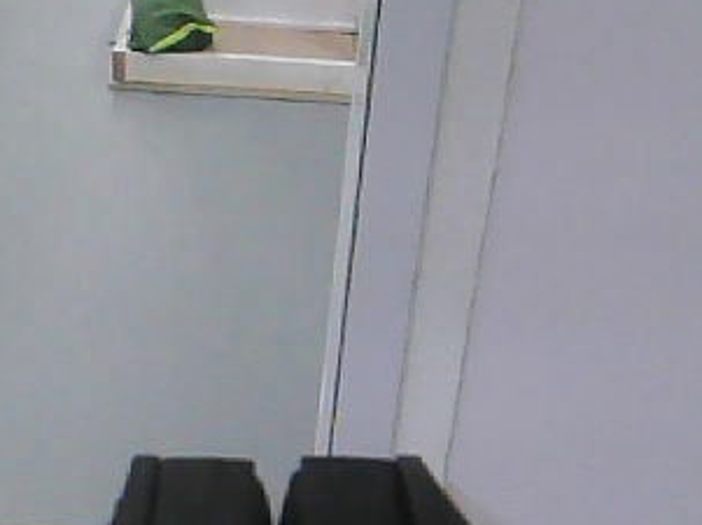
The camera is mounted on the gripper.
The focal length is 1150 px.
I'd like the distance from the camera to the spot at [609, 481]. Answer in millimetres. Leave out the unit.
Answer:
639
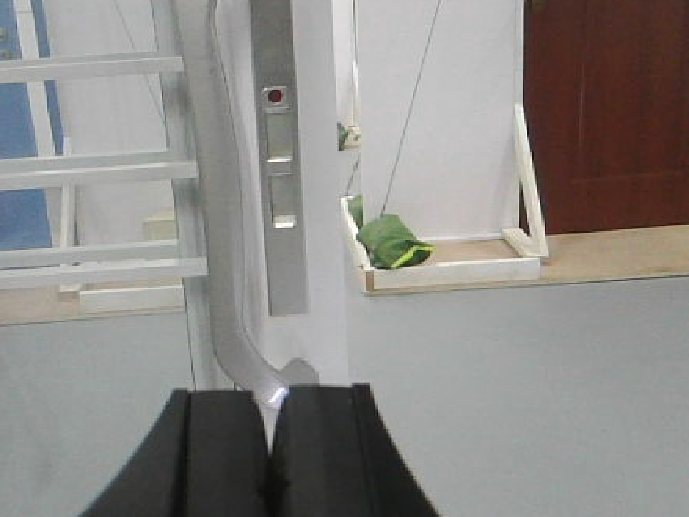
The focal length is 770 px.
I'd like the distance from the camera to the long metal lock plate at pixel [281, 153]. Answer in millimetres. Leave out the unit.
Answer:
495
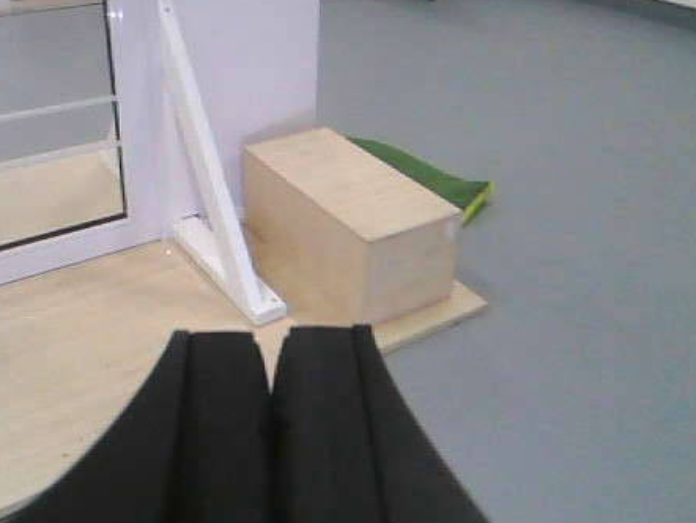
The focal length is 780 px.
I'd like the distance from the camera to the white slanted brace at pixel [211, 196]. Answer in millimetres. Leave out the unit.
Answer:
1557
